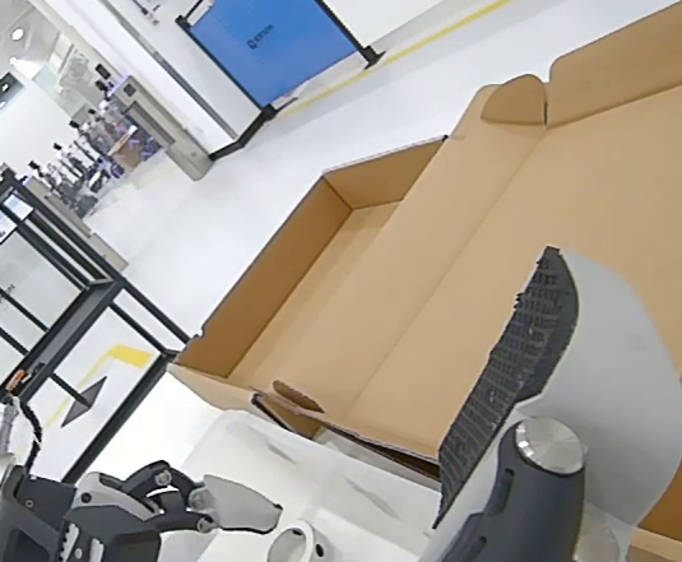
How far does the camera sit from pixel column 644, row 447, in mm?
Somewhere near 92 millimeters.

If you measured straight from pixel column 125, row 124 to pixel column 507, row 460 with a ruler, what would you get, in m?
The distance is about 5.548 meters.

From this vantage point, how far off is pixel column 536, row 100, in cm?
Approximately 55.9 centimeters.

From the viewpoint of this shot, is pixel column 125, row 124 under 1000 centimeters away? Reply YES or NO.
YES

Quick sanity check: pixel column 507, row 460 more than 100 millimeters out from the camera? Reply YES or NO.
NO

